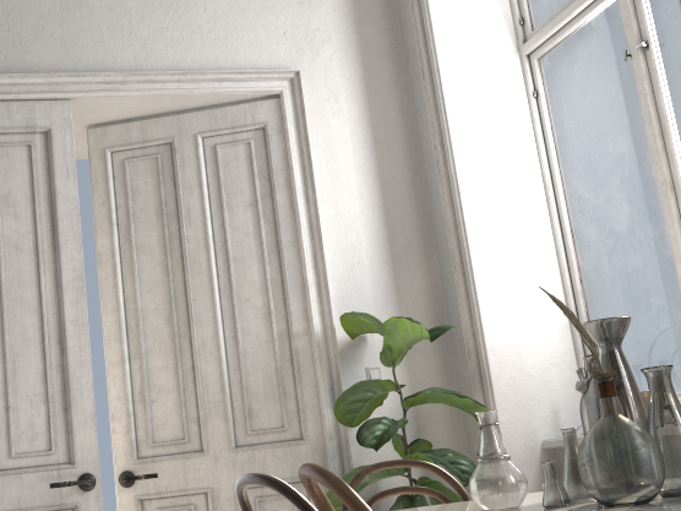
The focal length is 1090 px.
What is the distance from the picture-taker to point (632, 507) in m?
2.03

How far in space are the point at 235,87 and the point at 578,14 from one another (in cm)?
169

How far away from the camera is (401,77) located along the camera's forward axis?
581 centimetres

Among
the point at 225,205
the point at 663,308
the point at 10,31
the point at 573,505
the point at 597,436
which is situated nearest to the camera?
the point at 597,436

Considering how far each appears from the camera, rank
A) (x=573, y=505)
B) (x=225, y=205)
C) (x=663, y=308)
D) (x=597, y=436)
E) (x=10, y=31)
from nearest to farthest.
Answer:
(x=597, y=436) < (x=573, y=505) < (x=663, y=308) < (x=10, y=31) < (x=225, y=205)

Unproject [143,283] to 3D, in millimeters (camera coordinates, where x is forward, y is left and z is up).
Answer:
(5459, 998, -144)

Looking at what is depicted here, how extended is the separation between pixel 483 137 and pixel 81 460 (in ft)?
8.12

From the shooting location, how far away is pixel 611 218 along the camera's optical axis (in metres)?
5.07

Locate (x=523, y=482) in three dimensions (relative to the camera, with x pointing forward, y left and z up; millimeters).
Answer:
(2492, -404, -503)

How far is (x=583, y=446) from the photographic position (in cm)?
213

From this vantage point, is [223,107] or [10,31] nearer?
[10,31]

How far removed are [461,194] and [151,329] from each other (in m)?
1.67

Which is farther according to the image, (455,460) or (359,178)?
(359,178)

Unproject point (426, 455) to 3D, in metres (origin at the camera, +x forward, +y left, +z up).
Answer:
(4.77, -0.37, -0.86)

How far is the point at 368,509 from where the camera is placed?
157cm

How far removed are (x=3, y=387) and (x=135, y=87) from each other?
160 centimetres

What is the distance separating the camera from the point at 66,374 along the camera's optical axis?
16.1ft

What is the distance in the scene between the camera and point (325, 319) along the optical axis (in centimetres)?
534

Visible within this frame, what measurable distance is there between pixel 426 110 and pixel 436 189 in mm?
412

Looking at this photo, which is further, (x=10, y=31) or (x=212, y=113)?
(x=212, y=113)

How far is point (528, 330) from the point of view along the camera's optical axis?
17.3 ft

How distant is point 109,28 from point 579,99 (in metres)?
2.32

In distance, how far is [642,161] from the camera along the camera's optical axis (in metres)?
4.83
